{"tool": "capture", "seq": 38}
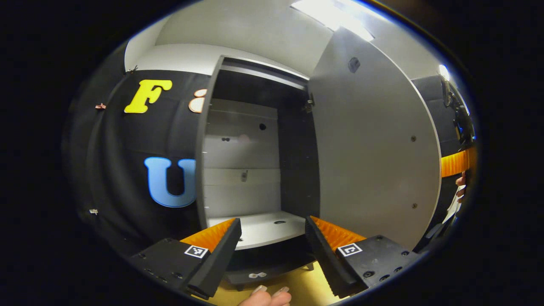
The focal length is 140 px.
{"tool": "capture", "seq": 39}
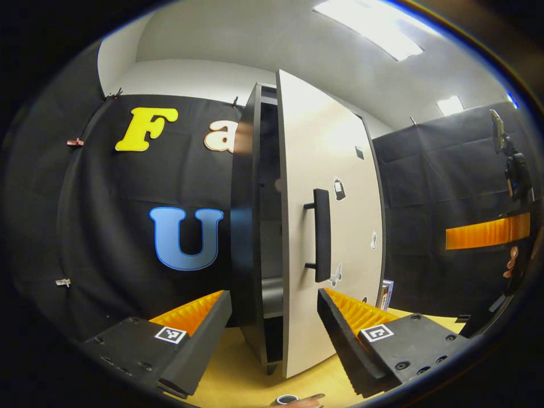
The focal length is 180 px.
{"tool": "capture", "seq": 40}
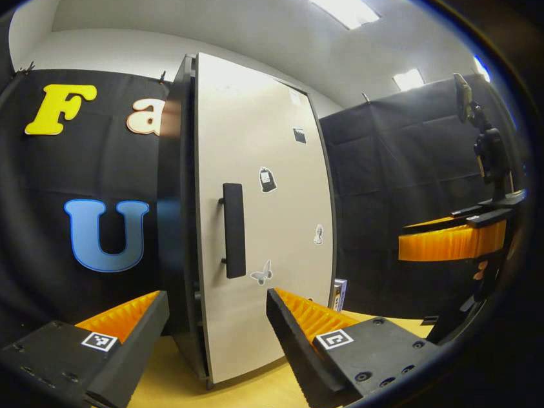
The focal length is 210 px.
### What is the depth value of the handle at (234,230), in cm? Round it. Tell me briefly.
Looks like 30 centimeters.

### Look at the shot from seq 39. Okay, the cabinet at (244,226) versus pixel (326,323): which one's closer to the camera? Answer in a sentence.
It's pixel (326,323).

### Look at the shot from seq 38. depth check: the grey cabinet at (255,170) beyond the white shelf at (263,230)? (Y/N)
Y

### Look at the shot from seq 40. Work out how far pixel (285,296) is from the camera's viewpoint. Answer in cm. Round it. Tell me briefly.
14 centimeters from the camera.

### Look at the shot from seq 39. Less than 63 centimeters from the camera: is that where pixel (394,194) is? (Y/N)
N

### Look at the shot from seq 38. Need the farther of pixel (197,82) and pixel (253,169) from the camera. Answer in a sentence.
The farther one is pixel (197,82).

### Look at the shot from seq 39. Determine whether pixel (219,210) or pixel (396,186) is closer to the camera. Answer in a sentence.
The nearer one is pixel (219,210).

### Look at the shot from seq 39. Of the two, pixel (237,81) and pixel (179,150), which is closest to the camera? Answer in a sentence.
Pixel (179,150) is closer.

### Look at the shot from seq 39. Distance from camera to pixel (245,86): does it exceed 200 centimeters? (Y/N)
N

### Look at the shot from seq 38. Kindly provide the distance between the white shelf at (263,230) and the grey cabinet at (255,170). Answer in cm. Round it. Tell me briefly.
31 centimeters

